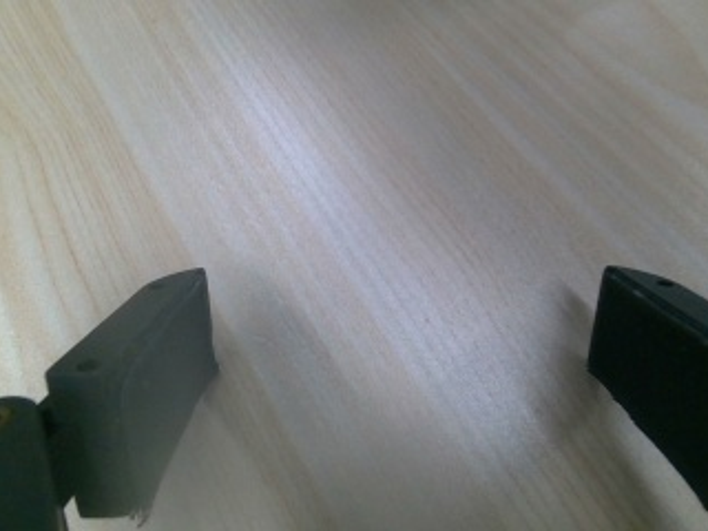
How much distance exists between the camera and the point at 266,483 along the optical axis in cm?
9.4

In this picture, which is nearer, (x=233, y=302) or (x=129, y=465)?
(x=129, y=465)

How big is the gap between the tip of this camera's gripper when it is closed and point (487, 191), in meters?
0.033

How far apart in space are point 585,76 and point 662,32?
27 millimetres

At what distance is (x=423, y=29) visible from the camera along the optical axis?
0.432 ft

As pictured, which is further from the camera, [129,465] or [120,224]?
[120,224]

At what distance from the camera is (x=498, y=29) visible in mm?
131

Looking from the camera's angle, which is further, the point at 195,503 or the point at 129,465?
the point at 195,503

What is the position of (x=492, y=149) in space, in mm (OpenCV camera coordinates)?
(34, -29, 118)

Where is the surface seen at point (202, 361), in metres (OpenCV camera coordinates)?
(-0.028, 0.018, 0.089)

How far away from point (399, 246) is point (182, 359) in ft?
0.177

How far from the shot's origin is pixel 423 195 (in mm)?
114

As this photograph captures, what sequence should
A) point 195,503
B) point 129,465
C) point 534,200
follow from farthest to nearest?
point 534,200
point 195,503
point 129,465

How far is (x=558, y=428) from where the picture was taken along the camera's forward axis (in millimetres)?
96

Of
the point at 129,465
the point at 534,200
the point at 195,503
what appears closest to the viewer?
the point at 129,465

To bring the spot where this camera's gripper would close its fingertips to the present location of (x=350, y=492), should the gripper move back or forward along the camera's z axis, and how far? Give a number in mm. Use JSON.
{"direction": "back", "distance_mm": 19}

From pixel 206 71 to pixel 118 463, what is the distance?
103mm

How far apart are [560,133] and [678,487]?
81mm

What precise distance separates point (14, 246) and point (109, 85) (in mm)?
49

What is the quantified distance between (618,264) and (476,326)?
36 millimetres

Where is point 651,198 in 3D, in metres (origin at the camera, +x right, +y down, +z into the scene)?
(0.070, -0.016, 0.112)

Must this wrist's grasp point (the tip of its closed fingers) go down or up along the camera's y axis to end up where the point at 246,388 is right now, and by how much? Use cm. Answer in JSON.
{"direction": "down", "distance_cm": 1.9}

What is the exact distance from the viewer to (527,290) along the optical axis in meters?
0.106

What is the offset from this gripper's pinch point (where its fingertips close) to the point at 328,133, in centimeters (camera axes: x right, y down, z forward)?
(-1.6, -4.0, 0.9)

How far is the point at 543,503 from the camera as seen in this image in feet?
0.300

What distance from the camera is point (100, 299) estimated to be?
0.108 m

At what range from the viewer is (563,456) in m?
0.094
